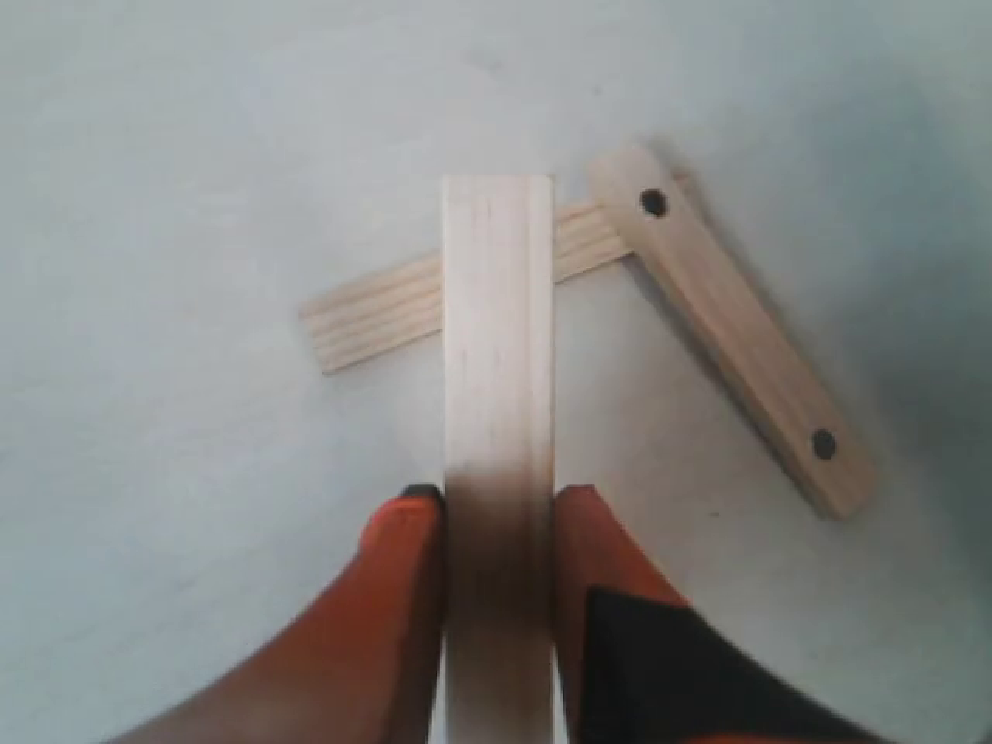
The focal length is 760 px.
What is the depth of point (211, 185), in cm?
18.2
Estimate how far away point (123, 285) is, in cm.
17.2
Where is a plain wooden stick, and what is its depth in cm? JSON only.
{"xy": [498, 216], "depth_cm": 11.2}
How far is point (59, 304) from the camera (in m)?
0.168
